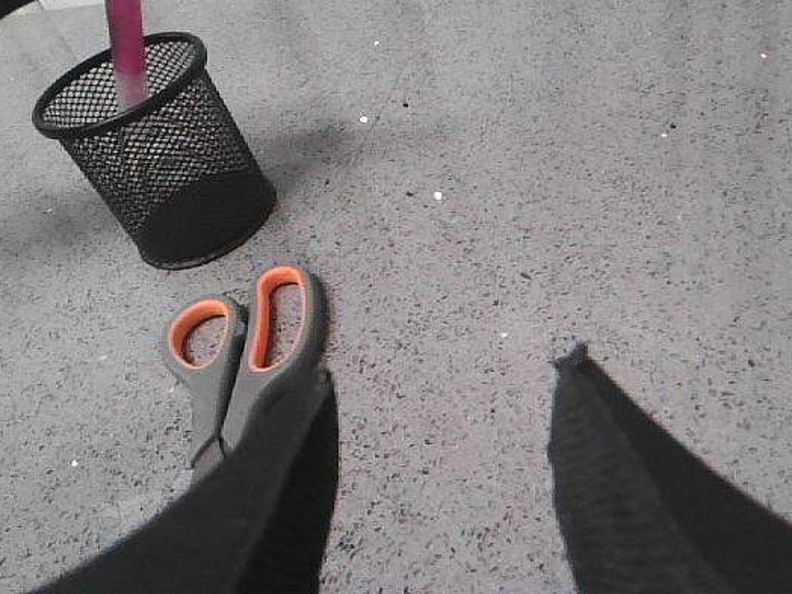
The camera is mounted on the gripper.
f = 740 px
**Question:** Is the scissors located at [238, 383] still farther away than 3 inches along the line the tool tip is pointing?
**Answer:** yes

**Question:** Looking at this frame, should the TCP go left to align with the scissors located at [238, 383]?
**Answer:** yes

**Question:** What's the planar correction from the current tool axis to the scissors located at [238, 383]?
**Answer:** 3.5 inches to the left; 4.3 inches down

